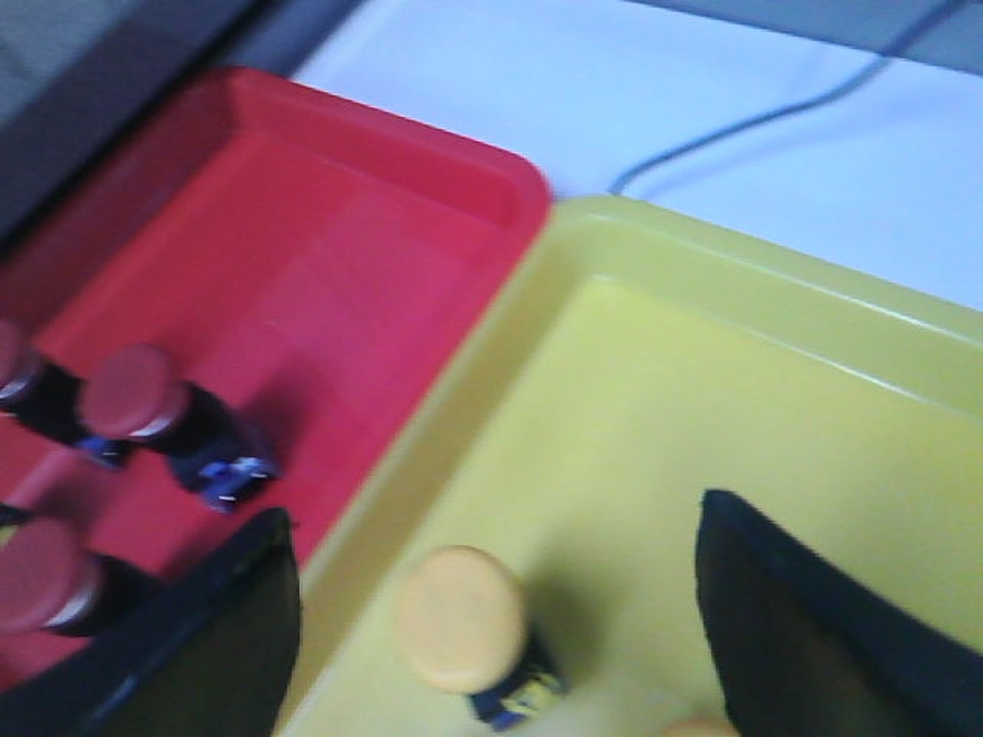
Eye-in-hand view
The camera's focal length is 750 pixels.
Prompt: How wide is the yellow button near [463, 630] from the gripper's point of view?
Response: Around 0.04 meters.

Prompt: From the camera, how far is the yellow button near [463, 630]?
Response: Around 0.20 meters.

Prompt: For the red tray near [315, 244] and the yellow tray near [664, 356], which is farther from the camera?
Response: The red tray.

